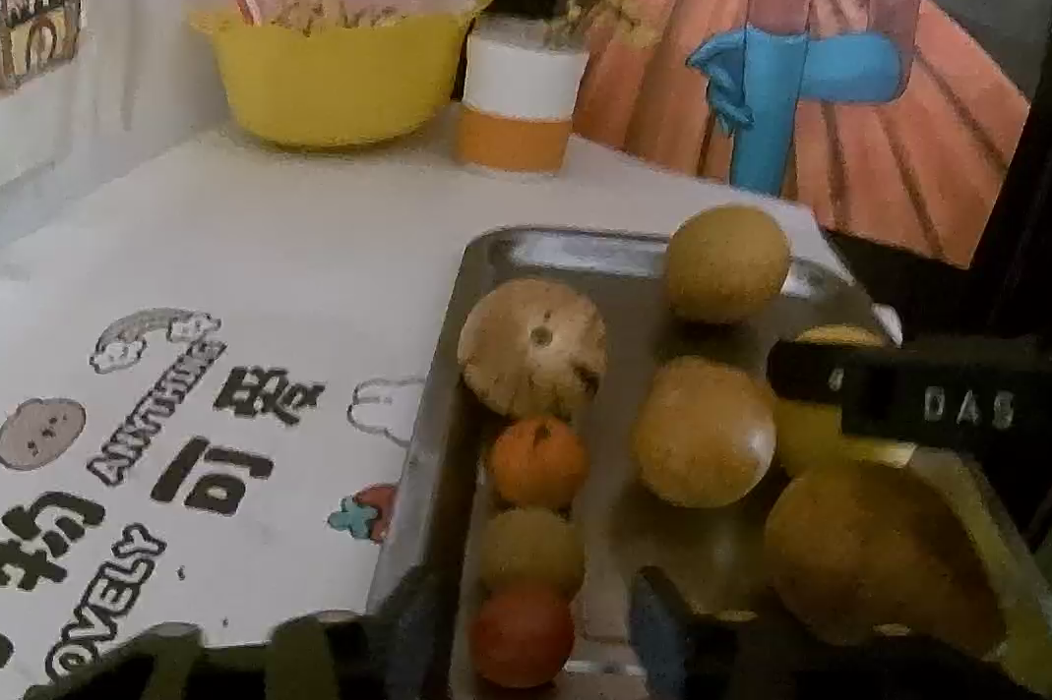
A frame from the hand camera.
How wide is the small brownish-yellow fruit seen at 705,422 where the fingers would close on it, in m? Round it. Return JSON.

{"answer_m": 0.04}

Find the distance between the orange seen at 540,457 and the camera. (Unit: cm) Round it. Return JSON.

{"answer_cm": 21}

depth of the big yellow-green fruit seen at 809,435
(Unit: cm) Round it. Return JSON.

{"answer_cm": 22}

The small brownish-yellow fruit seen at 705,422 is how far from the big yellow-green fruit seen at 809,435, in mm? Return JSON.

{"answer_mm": 34}

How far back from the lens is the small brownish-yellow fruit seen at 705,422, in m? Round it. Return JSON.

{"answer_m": 0.21}

